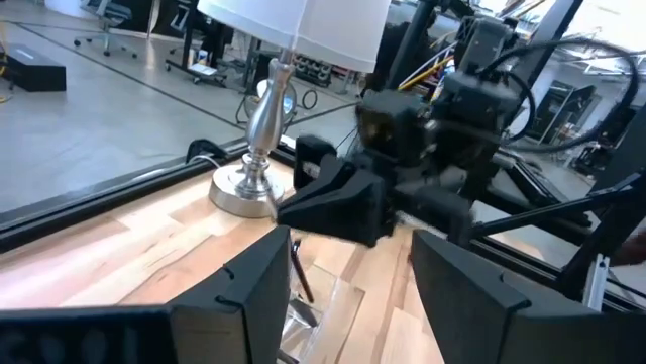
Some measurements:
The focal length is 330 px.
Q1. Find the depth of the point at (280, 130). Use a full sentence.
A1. The camera's distance to the point at (280, 130) comes out to 53.5 centimetres.

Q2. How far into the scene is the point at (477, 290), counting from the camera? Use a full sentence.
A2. The estimated depth of the point at (477, 290) from the camera is 6.9 centimetres.

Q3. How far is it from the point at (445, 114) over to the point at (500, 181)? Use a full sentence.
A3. The 3D distance between the point at (445, 114) and the point at (500, 181) comes to 83.6 centimetres.

